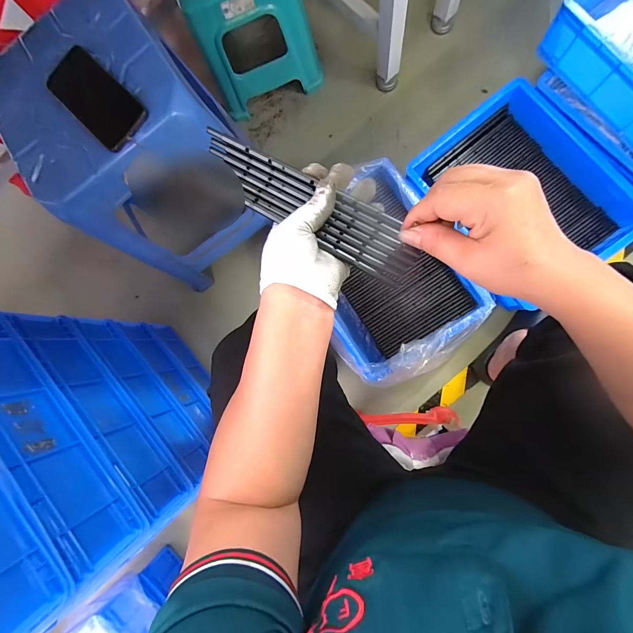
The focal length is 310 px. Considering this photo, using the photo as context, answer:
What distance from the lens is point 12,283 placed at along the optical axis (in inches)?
33.70

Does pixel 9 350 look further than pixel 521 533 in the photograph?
Yes

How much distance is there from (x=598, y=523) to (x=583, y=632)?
0.661ft

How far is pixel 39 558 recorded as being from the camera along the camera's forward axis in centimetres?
30.9

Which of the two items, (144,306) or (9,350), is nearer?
(9,350)

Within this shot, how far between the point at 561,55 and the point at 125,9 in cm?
78.5

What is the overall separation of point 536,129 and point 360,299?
1.815 feet

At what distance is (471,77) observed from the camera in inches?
32.96

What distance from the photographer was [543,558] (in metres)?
0.197

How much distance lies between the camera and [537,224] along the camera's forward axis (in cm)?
19.9

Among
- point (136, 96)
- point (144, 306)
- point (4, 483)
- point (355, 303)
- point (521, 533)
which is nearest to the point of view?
point (521, 533)

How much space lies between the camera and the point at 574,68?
61.8 centimetres

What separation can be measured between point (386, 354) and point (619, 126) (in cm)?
64.7

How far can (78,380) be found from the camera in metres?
0.492

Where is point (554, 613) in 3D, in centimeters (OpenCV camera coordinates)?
(12.9, 16.1, 16.9)

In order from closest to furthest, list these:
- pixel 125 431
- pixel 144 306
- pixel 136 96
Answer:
1. pixel 136 96
2. pixel 125 431
3. pixel 144 306

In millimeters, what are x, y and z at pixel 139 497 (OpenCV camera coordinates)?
(-249, 255, 439)

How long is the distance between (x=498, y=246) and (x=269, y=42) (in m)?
1.036

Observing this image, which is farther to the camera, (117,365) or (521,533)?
(117,365)

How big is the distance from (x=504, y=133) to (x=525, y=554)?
0.843 meters

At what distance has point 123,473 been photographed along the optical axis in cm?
44.3

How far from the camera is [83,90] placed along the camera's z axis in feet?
1.402

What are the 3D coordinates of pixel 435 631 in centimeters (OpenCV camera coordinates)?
(6.0, 15.8, 15.6)
